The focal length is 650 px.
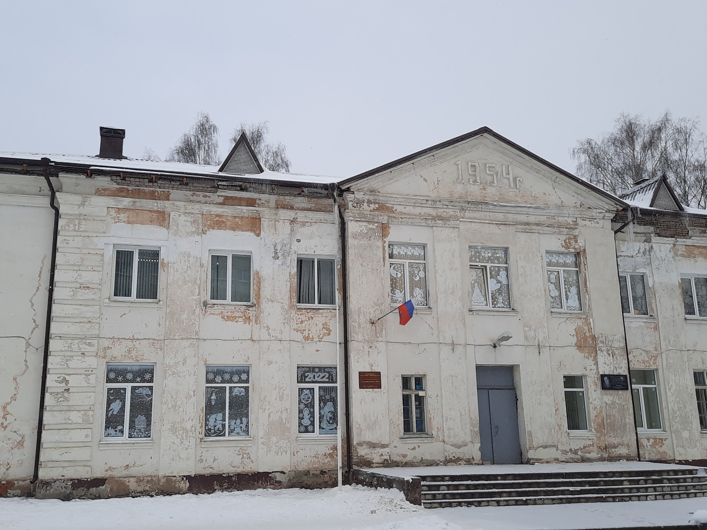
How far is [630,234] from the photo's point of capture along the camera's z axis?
1804cm

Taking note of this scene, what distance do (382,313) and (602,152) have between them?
18342mm

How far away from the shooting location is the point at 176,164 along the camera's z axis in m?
16.5

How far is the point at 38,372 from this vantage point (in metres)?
13.3

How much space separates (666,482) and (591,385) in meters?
3.00

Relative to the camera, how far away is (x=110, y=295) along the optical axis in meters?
14.0

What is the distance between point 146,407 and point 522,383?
28.7ft

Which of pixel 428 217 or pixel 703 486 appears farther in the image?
pixel 428 217

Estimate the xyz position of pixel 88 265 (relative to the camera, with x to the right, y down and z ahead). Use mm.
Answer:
(-5790, -1, 13926)

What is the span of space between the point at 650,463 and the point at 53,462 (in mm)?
13191

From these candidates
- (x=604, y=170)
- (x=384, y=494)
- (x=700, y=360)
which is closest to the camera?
(x=384, y=494)

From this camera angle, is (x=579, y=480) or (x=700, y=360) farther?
(x=700, y=360)

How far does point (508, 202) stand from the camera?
1687 cm

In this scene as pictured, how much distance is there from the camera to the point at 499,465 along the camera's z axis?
15132 millimetres

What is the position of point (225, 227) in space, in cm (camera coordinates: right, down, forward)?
(-301, -89, 1512)

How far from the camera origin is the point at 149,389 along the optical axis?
547 inches

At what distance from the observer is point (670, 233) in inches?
722

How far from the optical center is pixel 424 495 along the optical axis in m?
12.1

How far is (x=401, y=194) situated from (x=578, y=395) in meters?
6.59

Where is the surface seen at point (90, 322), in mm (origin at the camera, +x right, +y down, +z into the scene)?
(-5655, 1234, 13675)

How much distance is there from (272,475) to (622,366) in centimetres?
912

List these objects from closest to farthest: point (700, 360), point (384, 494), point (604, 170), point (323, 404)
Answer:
1. point (384, 494)
2. point (323, 404)
3. point (700, 360)
4. point (604, 170)

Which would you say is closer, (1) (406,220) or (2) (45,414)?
(2) (45,414)
